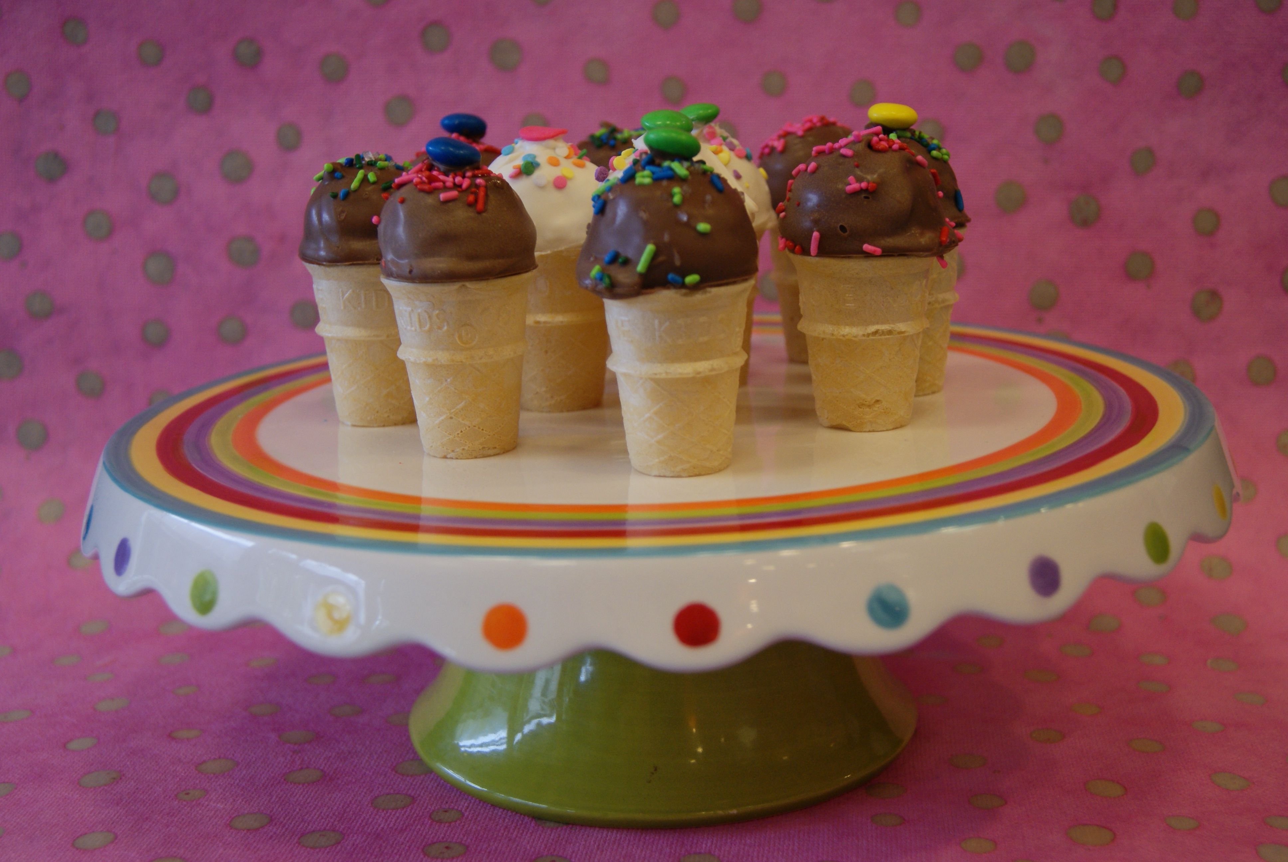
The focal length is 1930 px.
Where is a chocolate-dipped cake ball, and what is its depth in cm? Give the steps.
Position in the image: (666, 227)
Opposite edges: (581, 254), (742, 204)
Span in the image = sqrt((742 - 581)^2 + (254 - 204)^2) = 169 px
Actual span ≈ 3.8 cm
Depth = focal length * actual span / span in the image = 1930 * 3.8 / 169 = 43.4 cm
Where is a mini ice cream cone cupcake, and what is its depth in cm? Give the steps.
Position in the image: (673, 300)
Opposite edges: (673, 112), (683, 473)
Span in the image = sqrt((683 - 673)^2 + (473 - 112)^2) = 361 px
Actual span ≈ 8.3 cm
Depth = focal length * actual span / span in the image = 1930 * 8.3 / 361 = 44.4 cm
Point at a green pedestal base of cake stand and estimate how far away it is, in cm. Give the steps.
Position in the image: (665, 735)
Opposite edges: (413, 742), (912, 727)
Span in the image = sqrt((912 - 413)^2 + (742 - 727)^2) = 499 px
Actual span ≈ 13.3 cm
Depth = focal length * actual span / span in the image = 1930 * 13.3 / 499 = 51.4 cm
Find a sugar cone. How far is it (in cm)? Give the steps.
Position in the image: (679, 376)
Opposite edges: (674, 474), (682, 291)
Span in the image = sqrt((682 - 674)^2 + (474 - 291)^2) = 183 px
Actual span ≈ 4.3 cm
Depth = focal length * actual span / span in the image = 1930 * 4.3 / 183 = 45.3 cm
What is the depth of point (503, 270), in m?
0.47
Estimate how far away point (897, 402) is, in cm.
49.9
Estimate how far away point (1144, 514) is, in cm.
42.9
